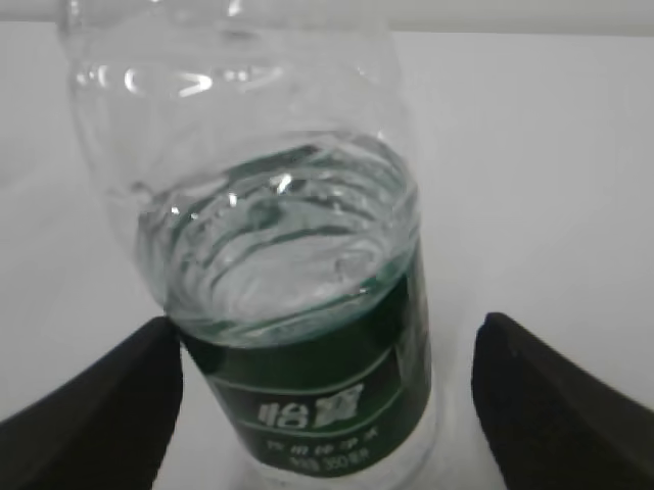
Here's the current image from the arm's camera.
Say which is nearer to the lens: point (x=113, y=308) or point (x=483, y=119). Answer in a sentence.

Between point (x=113, y=308) and point (x=483, y=119), the lens is nearest to point (x=113, y=308).

is point (x=534, y=211) more distant from the lens than point (x=561, y=93)
(Y/N)

N.

What is the distance between the camera and point (x=106, y=309) (cm)? Answer in a sentence.

The distance between the lens and point (x=106, y=309) is 20.8 centimeters.

What distance separates point (x=327, y=382) from the camera (cm)? Answer in a sentence.

In this image, the depth of point (x=327, y=382) is roughly 9.9 centimeters.

Next, the distance between point (x=327, y=382) and point (x=561, y=93). (in cm) Answer in a sentence.

The direct distance between point (x=327, y=382) and point (x=561, y=93) works out to 25.3 centimeters.

Point (x=436, y=146) — depth (cm)? Answer in a sentence.

Point (x=436, y=146) appears at a camera distance of 26.3 centimeters.

